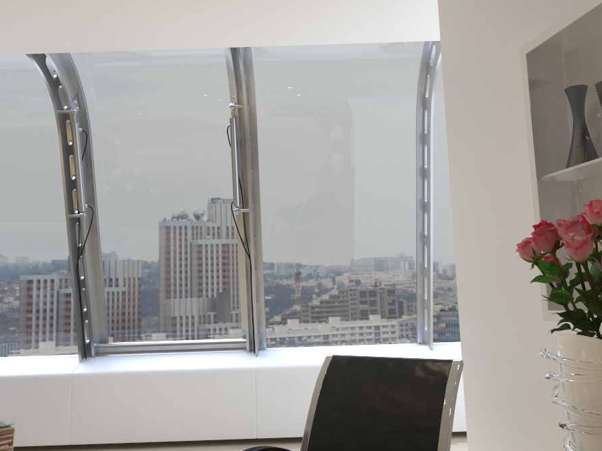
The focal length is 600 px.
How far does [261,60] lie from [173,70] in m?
0.75

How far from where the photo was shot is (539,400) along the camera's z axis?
2227 mm

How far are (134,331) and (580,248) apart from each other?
4.97 m

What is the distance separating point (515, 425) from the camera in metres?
2.38

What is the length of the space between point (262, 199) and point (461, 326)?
2845mm

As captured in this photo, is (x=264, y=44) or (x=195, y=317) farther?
(x=195, y=317)

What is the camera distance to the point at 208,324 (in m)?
5.53

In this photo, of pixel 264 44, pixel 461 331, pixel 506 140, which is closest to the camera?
pixel 506 140

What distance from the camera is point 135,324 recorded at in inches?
218

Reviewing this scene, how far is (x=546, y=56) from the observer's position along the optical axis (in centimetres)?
189

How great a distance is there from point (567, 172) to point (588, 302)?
71 cm

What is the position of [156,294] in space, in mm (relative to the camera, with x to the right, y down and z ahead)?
(-1324, 634, 5479)

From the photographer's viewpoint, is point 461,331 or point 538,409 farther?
point 461,331

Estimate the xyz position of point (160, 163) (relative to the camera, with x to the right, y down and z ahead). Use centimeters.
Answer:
(-124, -55, 527)

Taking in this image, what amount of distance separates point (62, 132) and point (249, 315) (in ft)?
7.38

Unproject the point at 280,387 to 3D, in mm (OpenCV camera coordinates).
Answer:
(-175, 1355, 5020)

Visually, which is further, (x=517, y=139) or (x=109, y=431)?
(x=109, y=431)

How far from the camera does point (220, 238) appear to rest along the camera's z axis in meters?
5.39

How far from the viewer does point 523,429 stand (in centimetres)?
233

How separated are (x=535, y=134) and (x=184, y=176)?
12.5ft

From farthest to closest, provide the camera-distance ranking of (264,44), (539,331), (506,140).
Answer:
(264,44) → (506,140) → (539,331)

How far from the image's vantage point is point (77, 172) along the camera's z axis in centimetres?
498

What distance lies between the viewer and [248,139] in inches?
194
